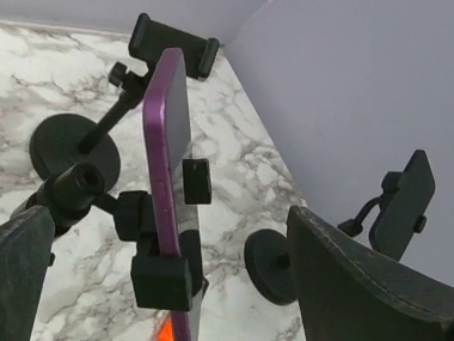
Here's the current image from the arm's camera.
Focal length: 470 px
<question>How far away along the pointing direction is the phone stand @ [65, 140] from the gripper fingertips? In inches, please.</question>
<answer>About 11.0in.</answer>
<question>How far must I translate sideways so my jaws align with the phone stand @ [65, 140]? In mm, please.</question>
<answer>137mm to the left.</answer>
